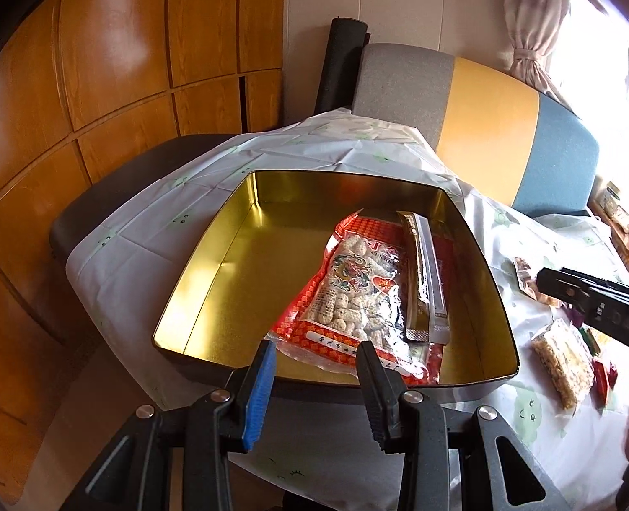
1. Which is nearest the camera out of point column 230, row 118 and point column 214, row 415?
point column 214, row 415
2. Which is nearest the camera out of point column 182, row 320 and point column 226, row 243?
point column 182, row 320
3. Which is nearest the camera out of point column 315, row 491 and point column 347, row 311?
point column 315, row 491
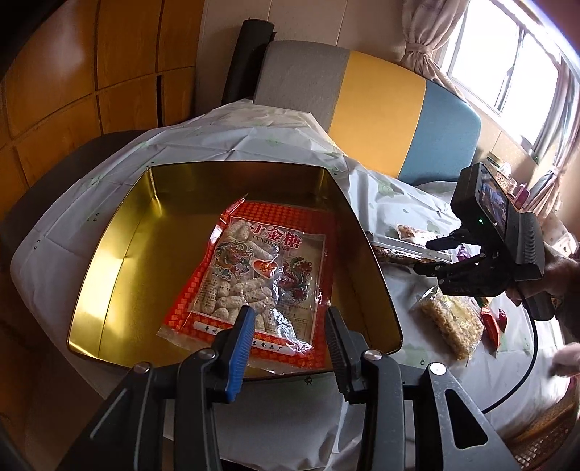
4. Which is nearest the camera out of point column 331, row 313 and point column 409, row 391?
point column 409, row 391
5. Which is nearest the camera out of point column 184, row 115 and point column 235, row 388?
point column 235, row 388
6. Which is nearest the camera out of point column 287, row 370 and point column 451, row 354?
point column 287, row 370
